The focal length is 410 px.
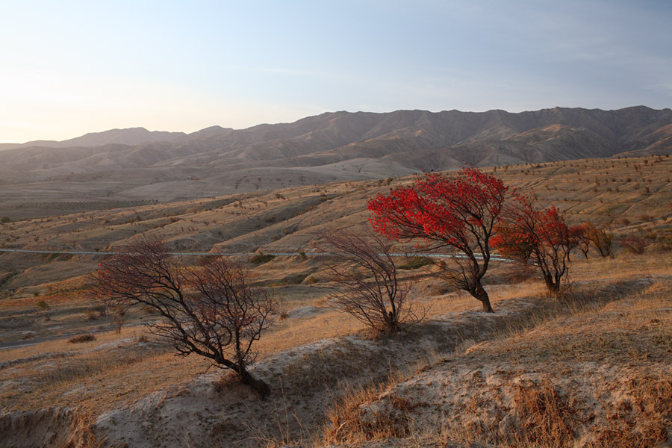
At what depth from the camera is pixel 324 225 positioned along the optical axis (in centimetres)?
5019

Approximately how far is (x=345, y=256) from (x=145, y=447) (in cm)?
681

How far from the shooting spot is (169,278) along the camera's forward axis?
920 centimetres

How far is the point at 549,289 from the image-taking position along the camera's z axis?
54.2ft

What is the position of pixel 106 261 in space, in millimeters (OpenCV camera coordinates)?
(-5563, 914, 9828)

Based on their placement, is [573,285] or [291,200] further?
[291,200]

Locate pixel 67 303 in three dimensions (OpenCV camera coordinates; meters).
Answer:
(-20.22, 5.99, 30.56)

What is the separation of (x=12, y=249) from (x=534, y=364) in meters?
62.0

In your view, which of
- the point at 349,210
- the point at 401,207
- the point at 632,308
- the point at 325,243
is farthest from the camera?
the point at 349,210

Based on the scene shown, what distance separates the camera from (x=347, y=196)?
6306 cm

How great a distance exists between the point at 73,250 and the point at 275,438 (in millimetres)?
52488

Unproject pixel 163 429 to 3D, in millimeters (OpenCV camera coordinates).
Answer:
(-3675, 4374, 8625)

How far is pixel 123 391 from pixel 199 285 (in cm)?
368

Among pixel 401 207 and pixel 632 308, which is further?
pixel 401 207

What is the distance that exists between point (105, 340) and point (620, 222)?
43245mm

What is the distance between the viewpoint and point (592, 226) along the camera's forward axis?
32781 mm

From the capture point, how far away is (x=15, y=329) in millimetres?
24578

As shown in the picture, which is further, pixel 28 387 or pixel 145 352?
pixel 145 352

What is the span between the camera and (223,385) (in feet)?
32.0

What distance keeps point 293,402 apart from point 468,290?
8001 millimetres

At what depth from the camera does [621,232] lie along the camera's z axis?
3594cm

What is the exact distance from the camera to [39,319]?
26516 mm

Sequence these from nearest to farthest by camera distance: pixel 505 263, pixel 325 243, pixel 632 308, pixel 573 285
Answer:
pixel 632 308 → pixel 573 285 → pixel 505 263 → pixel 325 243
